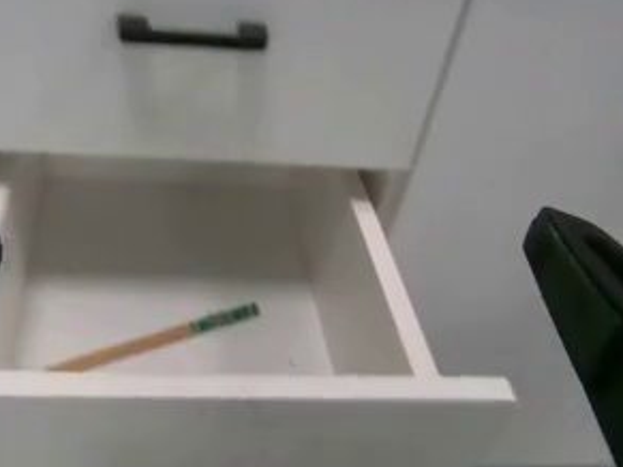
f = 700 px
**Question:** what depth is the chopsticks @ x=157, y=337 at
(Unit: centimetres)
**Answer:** 62.2 centimetres

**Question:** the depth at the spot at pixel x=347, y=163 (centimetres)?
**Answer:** 58.1 centimetres

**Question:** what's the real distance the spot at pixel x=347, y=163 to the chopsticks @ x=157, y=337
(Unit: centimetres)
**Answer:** 22.8 centimetres

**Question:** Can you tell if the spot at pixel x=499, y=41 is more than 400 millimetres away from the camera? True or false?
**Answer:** true

